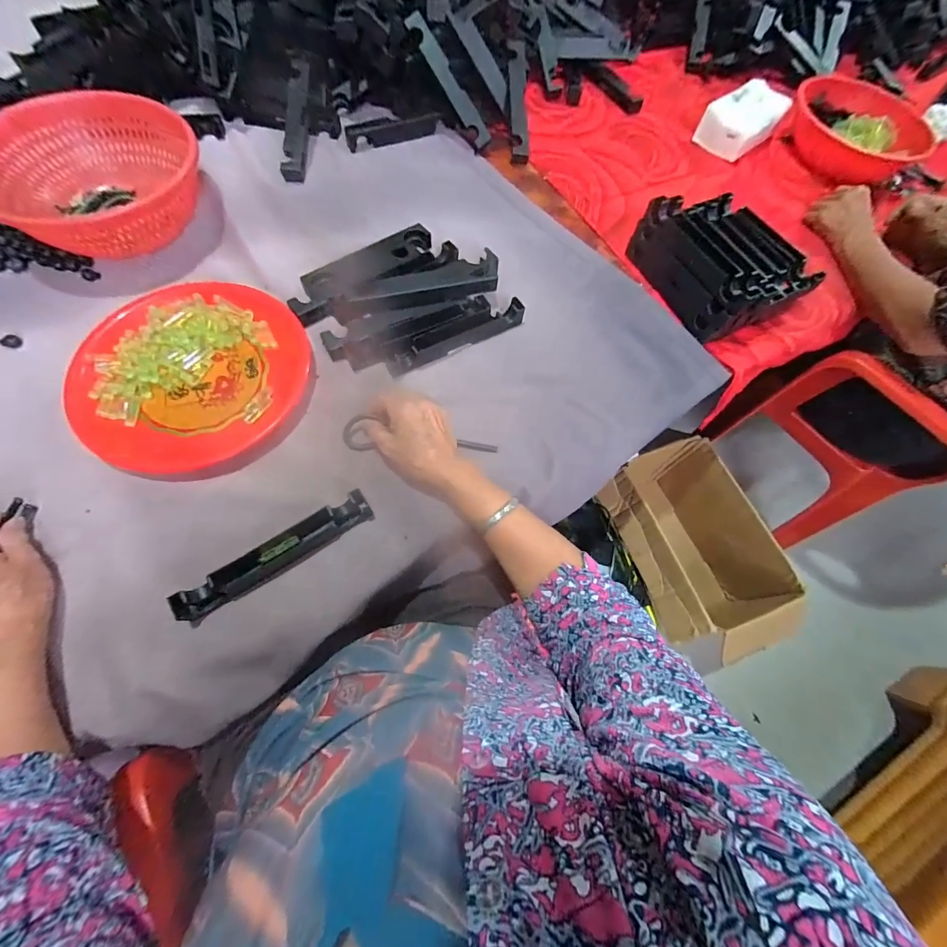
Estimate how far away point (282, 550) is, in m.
0.394
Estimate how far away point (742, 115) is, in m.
0.723
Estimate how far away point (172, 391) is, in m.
0.474
